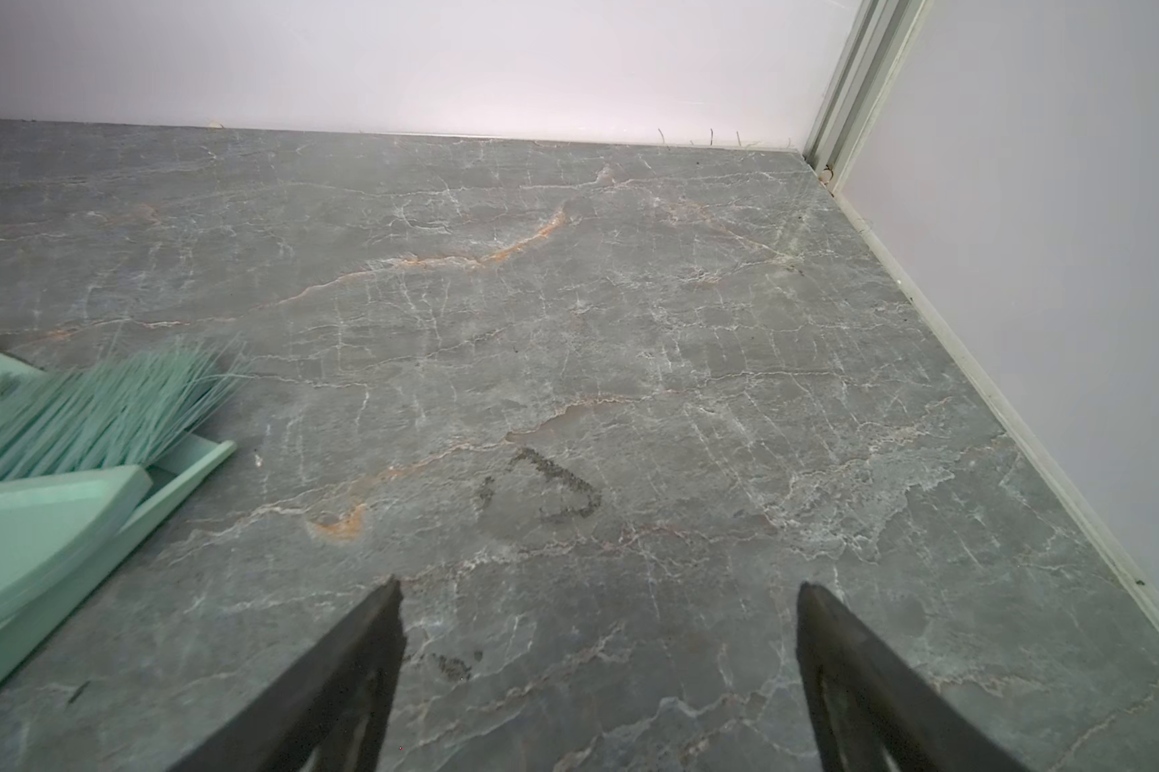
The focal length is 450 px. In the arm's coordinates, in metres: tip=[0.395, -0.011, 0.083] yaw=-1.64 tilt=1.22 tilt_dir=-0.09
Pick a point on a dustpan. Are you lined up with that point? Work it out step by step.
Dustpan: pixel (184, 459)
Spot straight below the gripper: (582, 683)
Offset right in the picture ≈ -0.161 m
Offset up in the picture ≈ 0.070 m
Picture right, in the arm's axes = (cos(yaw), sin(yaw)) = (cos(-1.64), sin(-1.64)) = (-0.069, -0.998)
Picture up, in the arm's axes = (-sin(yaw), cos(yaw)) = (0.998, -0.069)
Move = offset right × picture right + offset up × picture up = -0.161 × (-0.069, -0.998) + 0.070 × (0.998, -0.069) = (0.081, 0.156) m
Goal = tip + move = (0.395, -0.011) + (0.081, 0.156) = (0.476, 0.145) m
Length of the move = √(0.081² + 0.156²) = 0.176 m
Lined up (within 0.02 m)? 0.176 ≥ 0.02, so no
